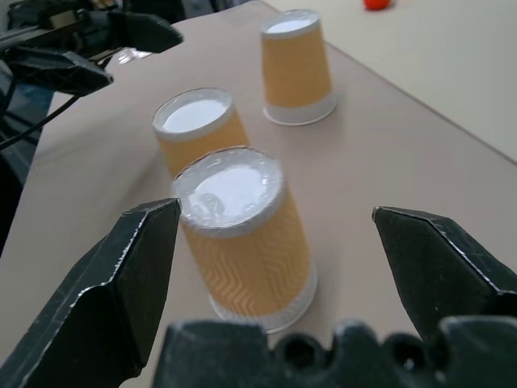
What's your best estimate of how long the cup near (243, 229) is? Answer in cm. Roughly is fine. About 11 centimetres.
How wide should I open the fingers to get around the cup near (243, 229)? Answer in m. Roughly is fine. The cup near (243, 229): about 0.06 metres.
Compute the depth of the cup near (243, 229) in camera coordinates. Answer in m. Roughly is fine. It's about 0.14 metres away.
